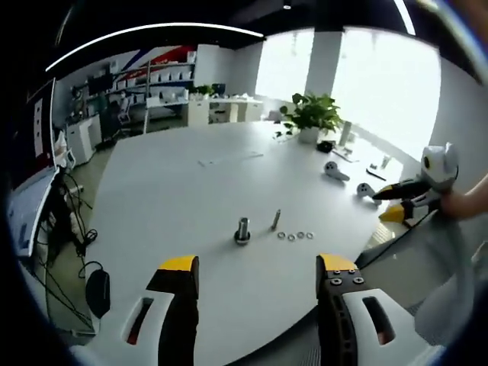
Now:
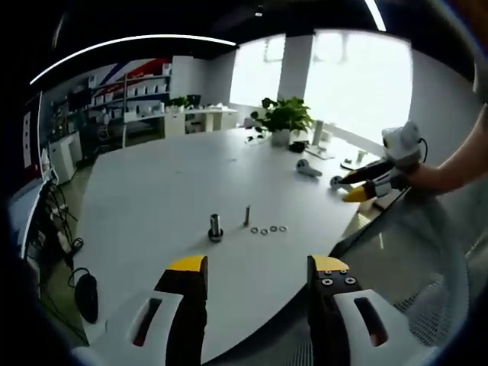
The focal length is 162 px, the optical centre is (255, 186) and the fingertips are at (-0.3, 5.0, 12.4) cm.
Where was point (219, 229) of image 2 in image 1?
[246, 233]
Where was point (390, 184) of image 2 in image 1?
[427, 206]
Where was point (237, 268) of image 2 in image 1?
[262, 274]
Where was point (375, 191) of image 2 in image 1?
[412, 212]
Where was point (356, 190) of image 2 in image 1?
[396, 209]
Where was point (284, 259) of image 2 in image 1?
[308, 268]
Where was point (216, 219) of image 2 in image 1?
[246, 223]
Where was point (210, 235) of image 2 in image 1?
[236, 237]
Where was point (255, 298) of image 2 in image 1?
[277, 307]
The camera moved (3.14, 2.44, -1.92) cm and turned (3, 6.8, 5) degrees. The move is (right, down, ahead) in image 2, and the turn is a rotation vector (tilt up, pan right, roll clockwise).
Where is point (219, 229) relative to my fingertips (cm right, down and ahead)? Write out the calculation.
In image 1: (246, 233)
Lens distortion: small
With the camera's turn undone = (246, 233) rotated by (-3, -6.8, -5) degrees = (231, 244)
Shift in y = 244 − 229 = 15 px
Pixels from centre = 244 − 186 = 58 px
Depth = (focal length × move down − pixels from centre × move ahead) ÷ shift = (162 × 2.44 − 58 × (-1.92)) ÷ 15 = (395.28 − (-111.36)) ÷ 15 = 506.64 ÷ 15 = 33.8 cm
Right of the camera ≈ -7.8 cm
Down from the camera ≈ 9.4 cm
From the fingertips = (right, down, depth) − fingertips = (-7.8, 9.4, 33.8) − (-0.3, 5.0, 12.4) = (-7.5, 4.4, 21.4) cm
If I closed now, would that point be between the fingertips? no
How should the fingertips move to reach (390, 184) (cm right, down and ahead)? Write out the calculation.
In image 1: (427, 206)
Lens distortion: too large to triangulate
Depth ≈ 21.0 cm
Right of the camera ≈ 23.6 cm
Down from the camera ≈ -0.4 cm
From the fingertips = (right, down, depth) − fingertips = (23.6, -0.4, 21.0) − (-0.3, 5.0, 12.4) = (23.9, -5.4, 8.6) cm
If I closed now, would that point be between the fingertips? no
